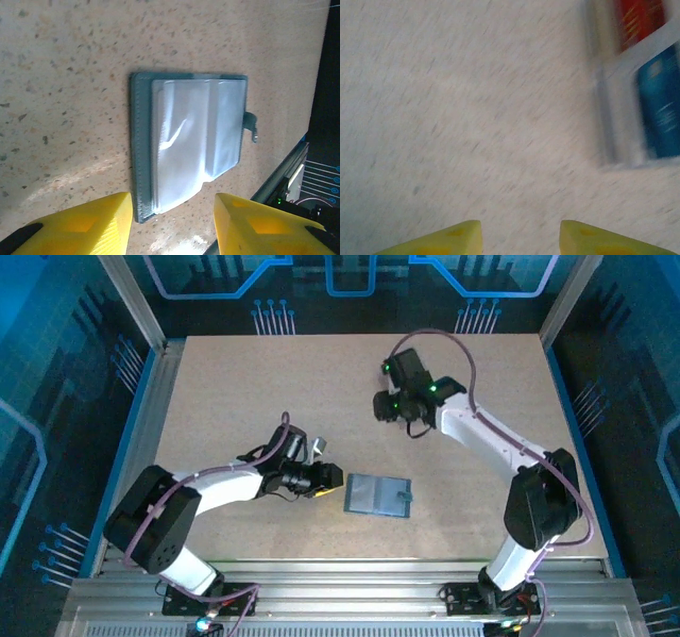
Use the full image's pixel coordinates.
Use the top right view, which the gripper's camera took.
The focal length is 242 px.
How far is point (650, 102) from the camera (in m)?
0.204
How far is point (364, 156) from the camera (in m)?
0.286
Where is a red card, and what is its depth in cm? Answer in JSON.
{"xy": [638, 14], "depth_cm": 20.8}
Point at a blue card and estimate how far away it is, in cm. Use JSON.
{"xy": [665, 112], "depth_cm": 19.1}
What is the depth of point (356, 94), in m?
0.302
